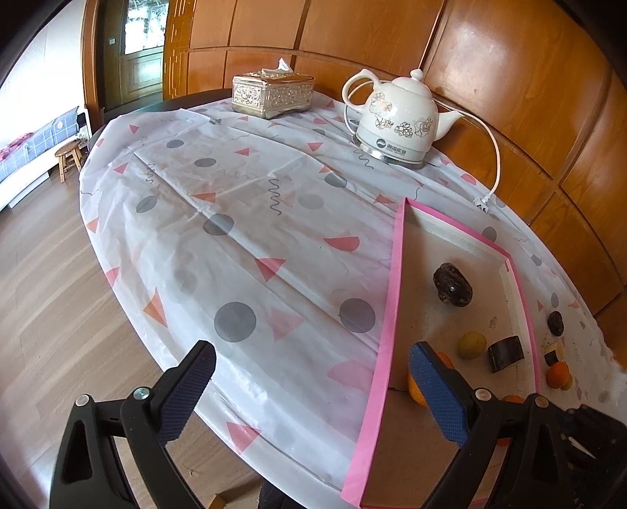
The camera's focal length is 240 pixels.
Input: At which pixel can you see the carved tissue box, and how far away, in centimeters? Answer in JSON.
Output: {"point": [273, 95], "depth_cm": 39.8}
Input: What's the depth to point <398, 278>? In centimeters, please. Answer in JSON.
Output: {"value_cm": 17.9}
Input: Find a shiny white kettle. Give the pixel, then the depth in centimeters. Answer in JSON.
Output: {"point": [398, 118], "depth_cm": 32.9}
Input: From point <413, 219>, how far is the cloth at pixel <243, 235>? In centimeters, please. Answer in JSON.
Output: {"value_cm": 20.1}
